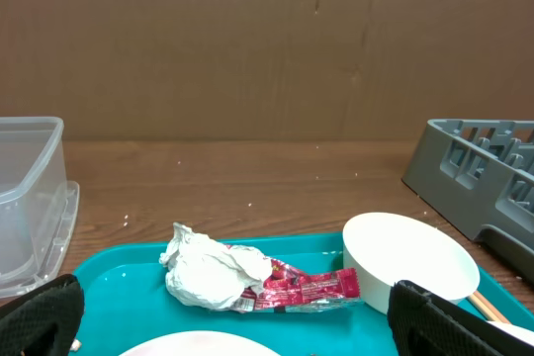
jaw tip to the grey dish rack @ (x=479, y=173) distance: 44.3 cm
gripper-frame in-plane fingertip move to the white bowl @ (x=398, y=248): right 15.8 cm / down 12.7 cm
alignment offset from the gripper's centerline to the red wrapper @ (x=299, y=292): right 5.4 cm / down 14.0 cm
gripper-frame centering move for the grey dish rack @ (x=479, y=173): right 31.0 cm / down 10.1 cm
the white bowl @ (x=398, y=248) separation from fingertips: 27.3 cm
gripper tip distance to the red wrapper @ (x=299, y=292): 20.4 cm
